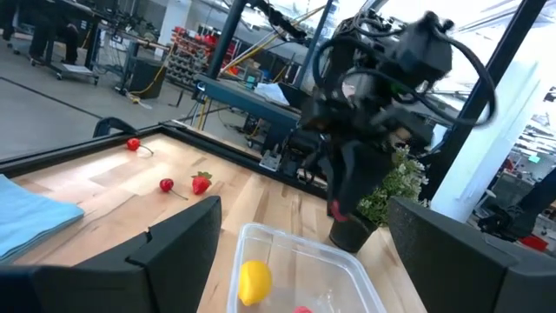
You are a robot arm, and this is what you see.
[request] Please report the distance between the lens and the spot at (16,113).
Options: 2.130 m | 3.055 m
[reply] 2.130 m
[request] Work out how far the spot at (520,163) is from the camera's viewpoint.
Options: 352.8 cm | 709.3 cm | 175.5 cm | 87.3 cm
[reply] 352.8 cm
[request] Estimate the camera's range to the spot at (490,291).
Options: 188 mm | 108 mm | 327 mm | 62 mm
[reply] 62 mm
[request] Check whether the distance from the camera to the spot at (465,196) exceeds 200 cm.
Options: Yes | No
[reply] Yes
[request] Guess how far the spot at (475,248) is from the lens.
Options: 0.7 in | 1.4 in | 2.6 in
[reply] 2.6 in
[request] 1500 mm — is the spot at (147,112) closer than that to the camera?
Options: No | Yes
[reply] No
